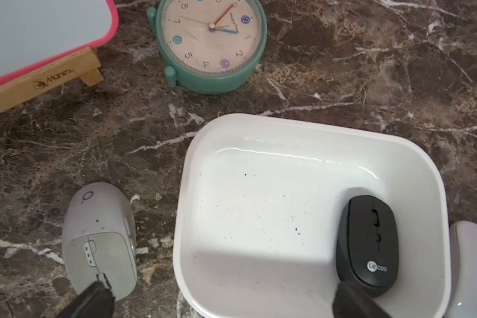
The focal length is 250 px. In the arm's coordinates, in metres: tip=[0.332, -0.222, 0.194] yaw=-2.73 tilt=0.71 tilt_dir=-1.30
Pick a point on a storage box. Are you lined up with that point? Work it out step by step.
Storage box: pixel (260, 219)
Spot straight below the gripper: (203, 245)
Offset right in the picture ≈ 0.061 m
Offset up in the picture ≈ 0.025 m
Picture right, in the arm's axes = (cos(yaw), sin(yaw)) = (cos(-2.73), sin(-2.73)) = (-0.916, -0.400)
Picture up, in the arm's axes = (-sin(yaw), cos(yaw)) = (0.400, -0.916)
Move = offset right · picture right + offset up · picture up = 0.061 · (-0.916, -0.400) + 0.025 · (0.400, -0.916) = (-0.046, -0.047) m
Goal = tip + move = (0.332, -0.222) + (-0.046, -0.047) = (0.286, -0.269) m
Length of the move = √((-0.046)² + (-0.047)²) = 0.066 m
Lined up (within 0.02 m)? 0.066 ≥ 0.02, so no
